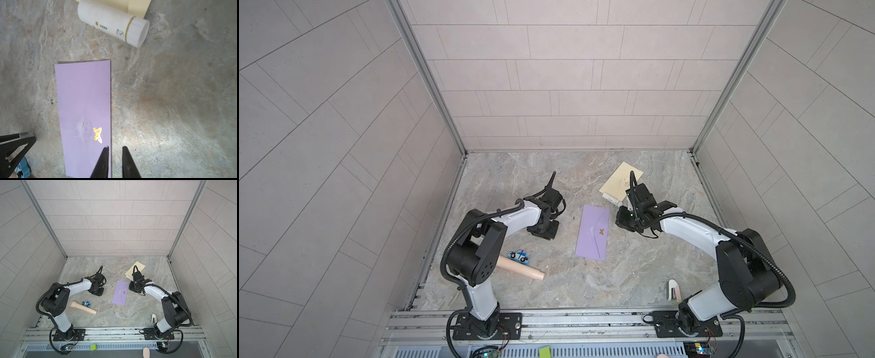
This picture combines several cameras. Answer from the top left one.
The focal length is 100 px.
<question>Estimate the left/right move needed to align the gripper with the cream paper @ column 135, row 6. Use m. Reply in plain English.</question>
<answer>To line the gripper up with the cream paper @ column 135, row 6, it needs to move 0.029 meters to the right.</answer>
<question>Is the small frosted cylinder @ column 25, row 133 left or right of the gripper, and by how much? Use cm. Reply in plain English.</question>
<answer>Lining my fingers up with the small frosted cylinder @ column 25, row 133 takes a sideways move of 24.1 centimeters to the left.</answer>
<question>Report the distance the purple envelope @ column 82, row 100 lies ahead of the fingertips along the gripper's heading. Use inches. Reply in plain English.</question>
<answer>The approach-axis offset between the TCP and the purple envelope @ column 82, row 100 is 3.6 inches.</answer>
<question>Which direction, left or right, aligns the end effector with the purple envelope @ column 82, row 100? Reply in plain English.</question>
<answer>To bring the tool in line with the purple envelope @ column 82, row 100, nudge it left.</answer>
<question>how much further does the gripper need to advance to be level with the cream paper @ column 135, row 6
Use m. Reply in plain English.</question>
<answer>To be level with the cream paper @ column 135, row 6, the gripper must still advance 0.088 meters.</answer>
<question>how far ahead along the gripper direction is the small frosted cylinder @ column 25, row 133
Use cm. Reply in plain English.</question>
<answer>Looking down the gripper's axis, the fingertips are behind the small frosted cylinder @ column 25, row 133 by 14.6 centimeters.</answer>
